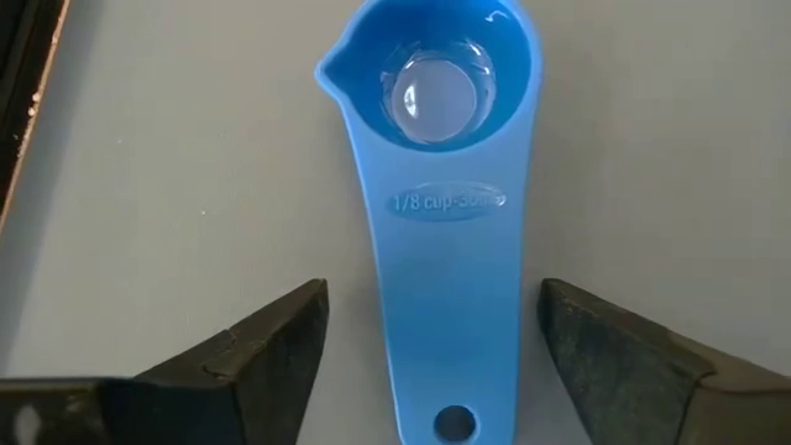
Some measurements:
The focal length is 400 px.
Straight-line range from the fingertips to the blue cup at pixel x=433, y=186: 37 mm.
